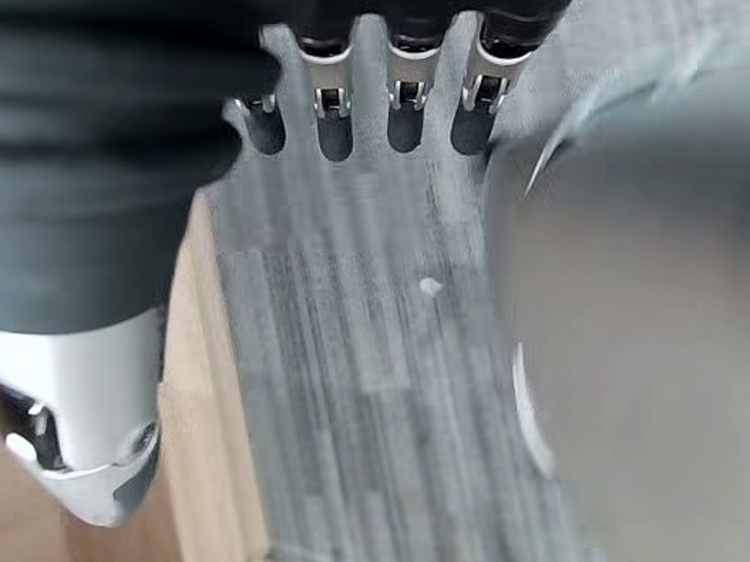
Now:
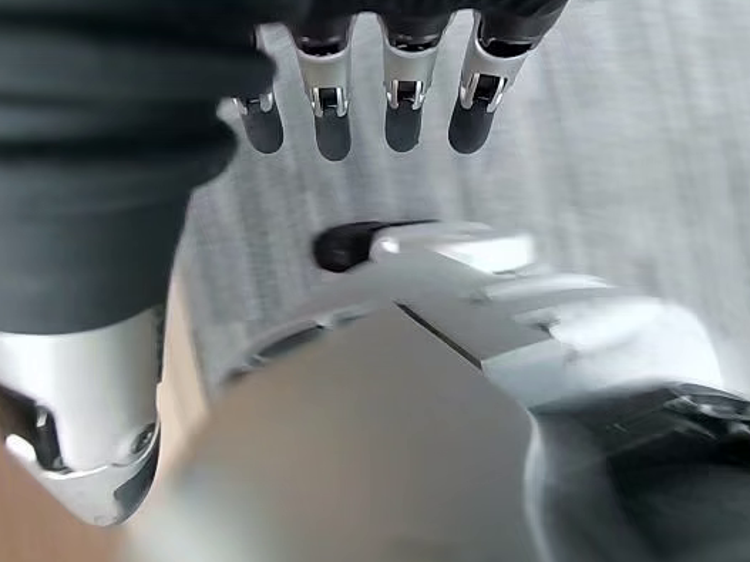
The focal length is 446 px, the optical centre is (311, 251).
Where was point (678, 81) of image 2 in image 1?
out of view
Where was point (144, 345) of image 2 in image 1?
on the gripper
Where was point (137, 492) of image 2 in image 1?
on the gripper
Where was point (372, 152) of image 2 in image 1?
[356, 83]
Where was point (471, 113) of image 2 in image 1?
on the gripper
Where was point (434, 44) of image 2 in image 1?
on the gripper
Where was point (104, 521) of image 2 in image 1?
on the gripper
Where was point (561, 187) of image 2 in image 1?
[533, 97]
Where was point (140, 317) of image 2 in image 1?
on the gripper
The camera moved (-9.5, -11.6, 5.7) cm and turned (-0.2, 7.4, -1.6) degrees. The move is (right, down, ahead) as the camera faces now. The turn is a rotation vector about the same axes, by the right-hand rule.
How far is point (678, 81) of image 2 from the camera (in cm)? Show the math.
In image 1: out of view, so can't triangulate
Depth: about 53.6 cm
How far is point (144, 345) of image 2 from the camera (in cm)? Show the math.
In image 1: it moves with the camera, so can't triangulate
Depth: about 7.2 cm
